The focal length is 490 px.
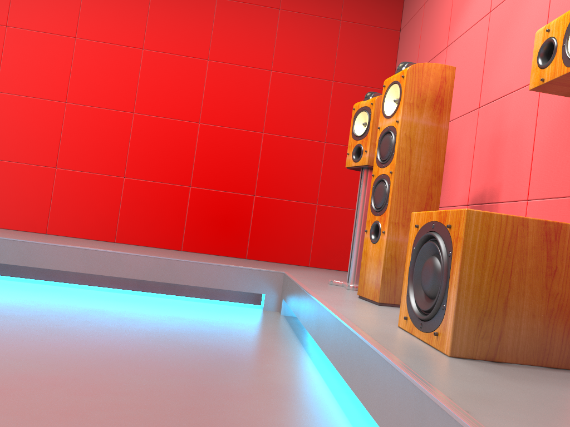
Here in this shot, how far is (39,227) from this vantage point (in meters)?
3.67

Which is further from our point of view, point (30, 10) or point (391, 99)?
point (30, 10)

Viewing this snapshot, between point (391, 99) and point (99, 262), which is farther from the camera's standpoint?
point (99, 262)

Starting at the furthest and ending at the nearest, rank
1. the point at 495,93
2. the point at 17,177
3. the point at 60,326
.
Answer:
the point at 17,177 > the point at 495,93 > the point at 60,326

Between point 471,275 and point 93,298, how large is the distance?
2160 millimetres

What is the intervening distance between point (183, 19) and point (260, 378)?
308 centimetres

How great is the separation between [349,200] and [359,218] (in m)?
1.35

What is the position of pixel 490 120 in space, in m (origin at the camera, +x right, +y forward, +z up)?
(0.99, 2.38, 0.45)

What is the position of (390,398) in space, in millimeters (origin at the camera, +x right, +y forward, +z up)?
(222, 1037, -390)

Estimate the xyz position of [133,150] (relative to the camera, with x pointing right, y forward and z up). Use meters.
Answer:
(-1.16, 3.76, 0.48)

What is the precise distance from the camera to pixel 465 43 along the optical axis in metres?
2.77

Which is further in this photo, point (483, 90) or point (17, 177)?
point (17, 177)

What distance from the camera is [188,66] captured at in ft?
12.6

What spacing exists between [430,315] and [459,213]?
11.1 inches

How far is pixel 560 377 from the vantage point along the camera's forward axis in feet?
3.67

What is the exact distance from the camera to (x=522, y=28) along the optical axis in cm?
220

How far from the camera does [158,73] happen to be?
380cm

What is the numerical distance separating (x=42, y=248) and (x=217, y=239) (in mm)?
1287

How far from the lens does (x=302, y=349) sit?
2150 mm

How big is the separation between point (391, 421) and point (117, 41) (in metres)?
3.59

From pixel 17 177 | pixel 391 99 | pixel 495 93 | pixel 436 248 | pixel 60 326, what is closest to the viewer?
pixel 436 248

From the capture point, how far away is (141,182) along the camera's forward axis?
3.77 meters

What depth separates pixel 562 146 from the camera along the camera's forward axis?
1820mm
